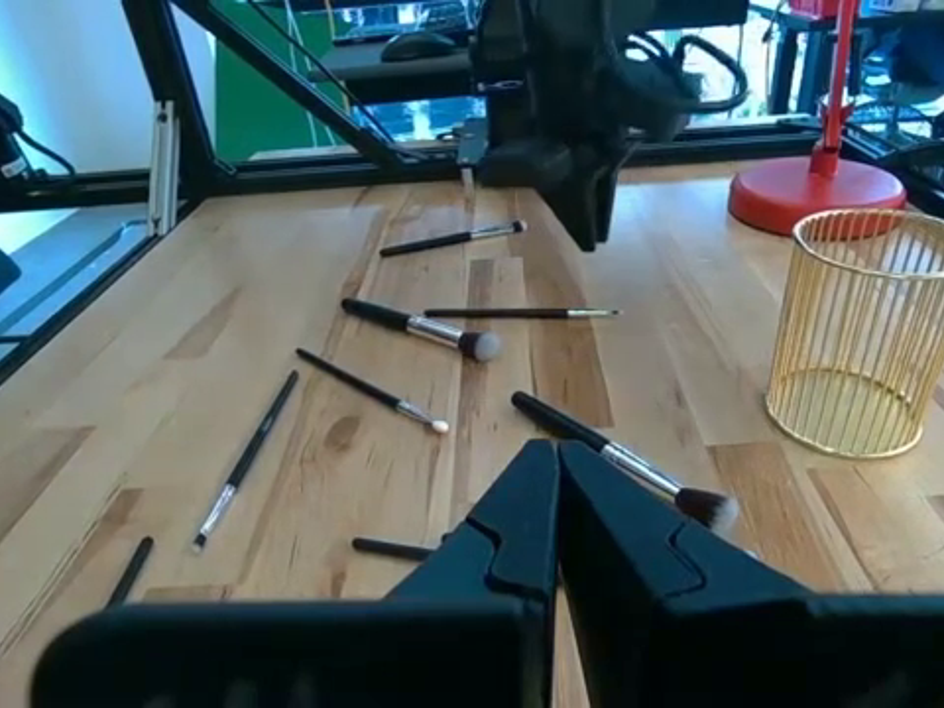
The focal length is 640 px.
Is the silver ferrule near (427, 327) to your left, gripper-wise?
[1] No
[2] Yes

2

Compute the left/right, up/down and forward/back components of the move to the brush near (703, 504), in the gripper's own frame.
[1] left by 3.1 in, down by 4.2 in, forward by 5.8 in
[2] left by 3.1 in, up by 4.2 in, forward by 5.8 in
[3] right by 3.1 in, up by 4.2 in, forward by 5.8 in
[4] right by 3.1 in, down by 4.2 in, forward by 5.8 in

4

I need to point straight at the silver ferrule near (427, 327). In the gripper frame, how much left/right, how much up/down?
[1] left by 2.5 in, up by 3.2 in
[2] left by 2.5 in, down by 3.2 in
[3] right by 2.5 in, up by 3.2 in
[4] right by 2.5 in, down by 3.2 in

2

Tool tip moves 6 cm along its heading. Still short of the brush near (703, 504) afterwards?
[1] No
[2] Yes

2

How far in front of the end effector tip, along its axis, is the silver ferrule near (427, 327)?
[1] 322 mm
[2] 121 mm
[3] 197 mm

1

